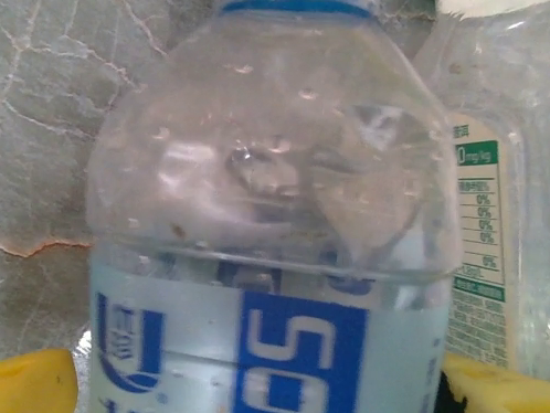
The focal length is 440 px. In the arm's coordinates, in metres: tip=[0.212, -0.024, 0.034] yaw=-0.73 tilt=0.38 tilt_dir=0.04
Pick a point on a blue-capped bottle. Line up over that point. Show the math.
Blue-capped bottle: pixel (272, 198)
Spot straight below the gripper: (236, 373)
Offset right in the image ≈ 0.002 m
Offset up in the image ≈ 0.042 m
Image right, in the arm's axes = (cos(yaw), sin(yaw)) = (cos(-0.73), sin(-0.73)) = (0.745, -0.667)
Image up, in the arm's axes = (-sin(yaw), cos(yaw)) = (0.667, 0.745)
Move = offset right × image right + offset up × image up = 0.002 × (0.745, -0.667) + 0.042 × (0.667, 0.745) = (0.030, 0.030) m
Target = tip + move = (0.212, -0.024) + (0.030, 0.030) = (0.242, 0.006) m
Length of the move = √(0.030² + 0.030²) = 0.042 m
Lined up before moving (within 0.02 m)? 0.042 ≥ 0.02, so no
